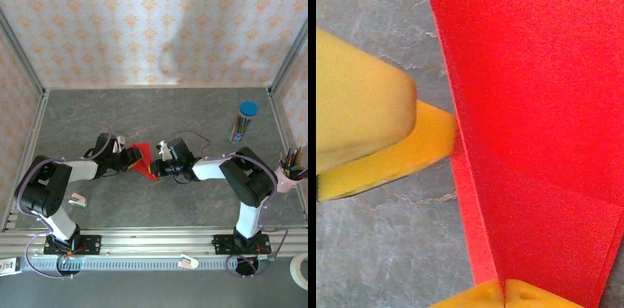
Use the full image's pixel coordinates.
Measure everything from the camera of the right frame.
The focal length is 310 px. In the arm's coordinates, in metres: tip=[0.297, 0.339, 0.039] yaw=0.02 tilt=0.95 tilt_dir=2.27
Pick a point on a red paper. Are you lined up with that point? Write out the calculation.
Red paper: pixel (559, 134)
Going straight down, the gripper lands at: (547, 288)
Gap right in the image ≈ 0.012 m
Gap up in the image ≈ 0.052 m
Image right, in the arm's axes = (cos(yaw), sin(yaw)) = (cos(0.02), sin(0.02)) = (1.000, 0.020)
Image up, in the arm's axes = (-sin(yaw), cos(yaw)) = (-0.020, 1.000)
Move = gap right × image right + gap up × image up = 0.012 × (1.000, 0.020) + 0.052 × (-0.020, 1.000) = (0.011, 0.052) m
Goal = tip + move = (0.297, 0.339) + (0.011, 0.052) = (0.308, 0.391) m
Length of the move = √(0.011² + 0.052²) = 0.053 m
Lined up (within 0.02 m)? 0.053 ≥ 0.02, so no
